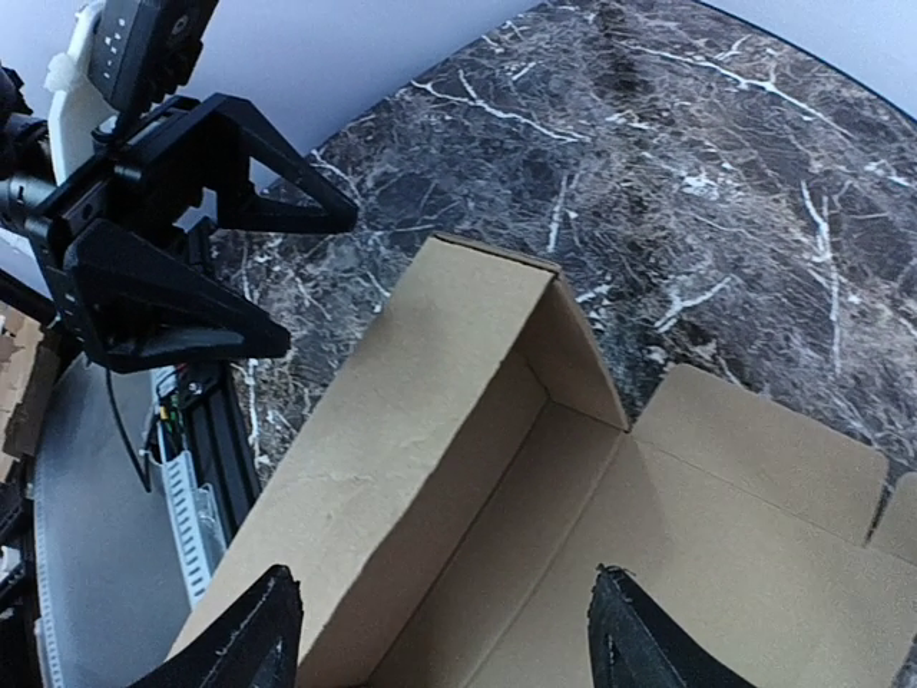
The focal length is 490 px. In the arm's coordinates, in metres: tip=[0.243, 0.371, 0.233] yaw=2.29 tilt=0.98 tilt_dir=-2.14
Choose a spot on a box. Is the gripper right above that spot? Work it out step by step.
Box: at (469, 469)
Spot straight below the gripper: (582, 580)
Gap right in the picture ≈ -0.058 m
Gap up in the picture ≈ 0.071 m
Picture right, in the arm's axes = (cos(yaw), sin(yaw)) = (cos(2.29), sin(2.29)) = (-0.659, 0.752)
Picture up, in the arm's axes = (-sin(yaw), cos(yaw)) = (-0.752, -0.659)
Move = gap right × picture right + gap up × picture up = -0.058 × (-0.659, 0.752) + 0.071 × (-0.752, -0.659) = (-0.015, -0.090) m
Goal = tip + move = (0.243, 0.371) + (-0.015, -0.090) = (0.228, 0.281) m
Distance to move = √((-0.015)² + (-0.090)²) = 0.091 m
Lined up (within 0.02 m)? 0.091 ≥ 0.02, so no
